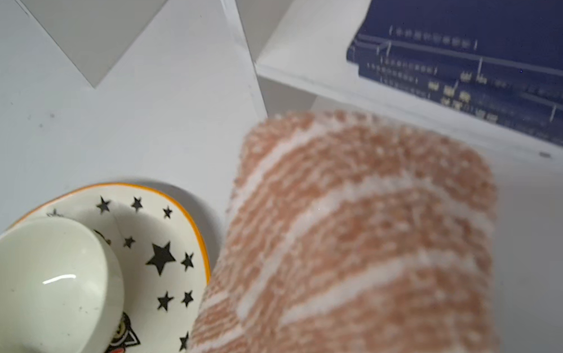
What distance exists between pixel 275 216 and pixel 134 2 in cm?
48.6

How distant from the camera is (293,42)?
26.4 cm

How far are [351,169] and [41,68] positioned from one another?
0.53 m

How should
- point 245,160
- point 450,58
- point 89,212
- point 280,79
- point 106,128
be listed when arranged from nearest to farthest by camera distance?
point 245,160 < point 450,58 < point 280,79 < point 89,212 < point 106,128

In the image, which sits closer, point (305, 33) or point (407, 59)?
point (407, 59)

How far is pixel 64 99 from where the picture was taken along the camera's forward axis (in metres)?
0.45

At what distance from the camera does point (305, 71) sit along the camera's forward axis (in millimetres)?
250

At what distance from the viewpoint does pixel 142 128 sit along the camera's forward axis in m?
0.41

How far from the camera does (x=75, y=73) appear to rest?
46.5 cm

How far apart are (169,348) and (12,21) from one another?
48.6 cm

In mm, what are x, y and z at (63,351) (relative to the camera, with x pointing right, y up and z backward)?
(-165, -124, -299)

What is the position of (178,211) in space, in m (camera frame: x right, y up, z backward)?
(-0.085, -0.027, -0.325)

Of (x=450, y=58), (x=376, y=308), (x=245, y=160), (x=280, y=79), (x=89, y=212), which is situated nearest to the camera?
(x=376, y=308)

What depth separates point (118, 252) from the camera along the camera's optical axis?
334 mm

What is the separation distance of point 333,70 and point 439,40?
0.216 feet

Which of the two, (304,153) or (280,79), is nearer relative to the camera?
(304,153)

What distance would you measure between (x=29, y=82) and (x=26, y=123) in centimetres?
6.1

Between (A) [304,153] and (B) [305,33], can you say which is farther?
(B) [305,33]

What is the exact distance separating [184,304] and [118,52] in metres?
0.31

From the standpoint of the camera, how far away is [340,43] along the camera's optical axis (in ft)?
0.84

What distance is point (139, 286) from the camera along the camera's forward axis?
1.041ft

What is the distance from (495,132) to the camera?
0.21 metres

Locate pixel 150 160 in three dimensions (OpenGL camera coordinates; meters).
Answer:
(-0.130, 0.016, -0.389)
